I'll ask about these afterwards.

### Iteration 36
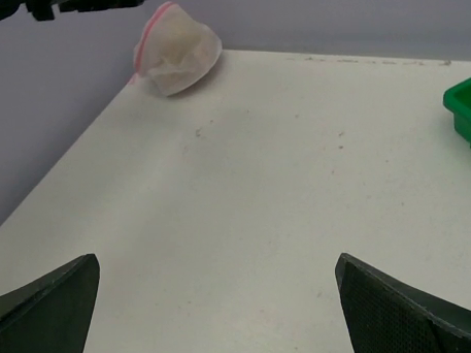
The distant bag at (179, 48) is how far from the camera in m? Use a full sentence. The estimated depth of the distant bag at (179, 48) from the camera is 0.779 m.
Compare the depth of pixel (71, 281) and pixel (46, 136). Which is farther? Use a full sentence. Of pixel (71, 281) and pixel (46, 136), the camera is farther from pixel (46, 136).
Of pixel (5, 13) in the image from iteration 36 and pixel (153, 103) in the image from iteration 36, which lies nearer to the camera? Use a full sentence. In the depth comparison of pixel (5, 13) in the image from iteration 36 and pixel (153, 103) in the image from iteration 36, the closer one is pixel (5, 13) in the image from iteration 36.
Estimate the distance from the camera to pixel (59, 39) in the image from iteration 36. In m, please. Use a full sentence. Judging by eye, pixel (59, 39) in the image from iteration 36 is 0.843 m from the camera.

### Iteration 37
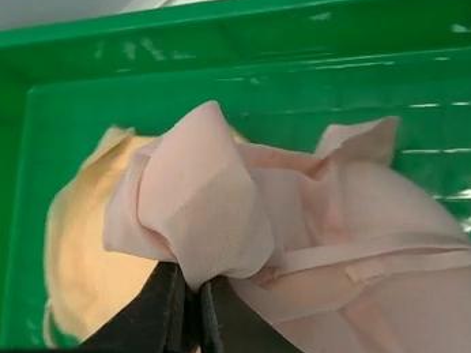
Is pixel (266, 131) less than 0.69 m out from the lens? Yes
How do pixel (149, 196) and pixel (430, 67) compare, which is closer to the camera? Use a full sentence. When pixel (149, 196) and pixel (430, 67) are compared by distance to the camera, the closer is pixel (149, 196).
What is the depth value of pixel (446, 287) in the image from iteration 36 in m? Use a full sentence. The camera is separated from pixel (446, 287) in the image from iteration 36 by 0.432 m.
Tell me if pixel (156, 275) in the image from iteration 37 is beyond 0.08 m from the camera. Yes

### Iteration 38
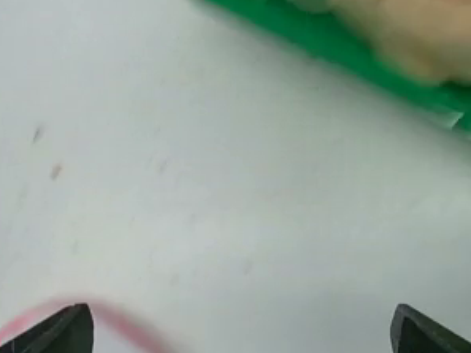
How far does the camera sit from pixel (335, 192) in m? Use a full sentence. From the viewpoint of this photo, pixel (335, 192) is 0.319 m away.
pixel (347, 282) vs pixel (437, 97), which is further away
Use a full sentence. Measured from the camera, the farther of pixel (347, 282) and pixel (437, 97) is pixel (347, 282).

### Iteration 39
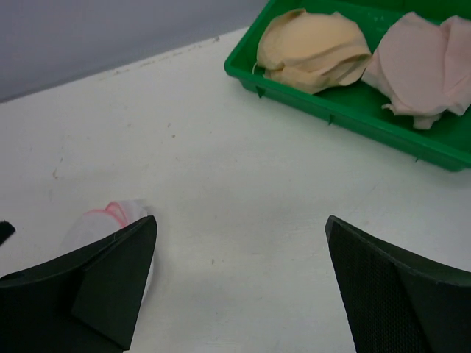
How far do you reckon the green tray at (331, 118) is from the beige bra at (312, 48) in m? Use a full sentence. The estimated distance from the beige bra at (312, 48) to the green tray at (331, 118) is 0.106 m.
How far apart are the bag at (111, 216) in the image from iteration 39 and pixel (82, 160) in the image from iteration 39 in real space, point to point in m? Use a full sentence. Going straight from the bag at (111, 216) in the image from iteration 39 to pixel (82, 160) in the image from iteration 39 covers 0.151 m.
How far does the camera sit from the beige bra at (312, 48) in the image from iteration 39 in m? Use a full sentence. The beige bra at (312, 48) in the image from iteration 39 sits 0.413 m from the camera.
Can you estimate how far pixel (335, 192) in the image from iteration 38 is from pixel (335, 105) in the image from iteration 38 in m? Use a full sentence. The distance of pixel (335, 105) in the image from iteration 38 from pixel (335, 192) in the image from iteration 38 is about 0.045 m.
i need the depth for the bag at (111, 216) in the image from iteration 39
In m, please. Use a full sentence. The estimated depth of the bag at (111, 216) in the image from iteration 39 from the camera is 0.489 m.
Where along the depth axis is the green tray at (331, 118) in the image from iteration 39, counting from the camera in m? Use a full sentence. The picture puts the green tray at (331, 118) in the image from iteration 39 at a depth of 0.409 m.
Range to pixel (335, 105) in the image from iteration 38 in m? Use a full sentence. From where the picture was taken, pixel (335, 105) in the image from iteration 38 is about 0.322 m away.
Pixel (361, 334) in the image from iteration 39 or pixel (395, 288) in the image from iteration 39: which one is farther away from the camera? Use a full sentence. For pixel (361, 334) in the image from iteration 39 versus pixel (395, 288) in the image from iteration 39, the deeper object is pixel (361, 334) in the image from iteration 39.
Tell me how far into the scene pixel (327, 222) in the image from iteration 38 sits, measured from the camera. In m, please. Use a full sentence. The estimated depth of pixel (327, 222) in the image from iteration 38 from the camera is 0.319 m.
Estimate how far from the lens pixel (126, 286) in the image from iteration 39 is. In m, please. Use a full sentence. Relative to the camera, pixel (126, 286) in the image from iteration 39 sits at a depth of 0.111 m.
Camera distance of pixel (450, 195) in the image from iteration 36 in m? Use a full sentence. Pixel (450, 195) in the image from iteration 36 appears at a camera distance of 0.498 m.
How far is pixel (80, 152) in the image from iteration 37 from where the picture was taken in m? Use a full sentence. The picture puts pixel (80, 152) in the image from iteration 37 at a depth of 0.367 m.
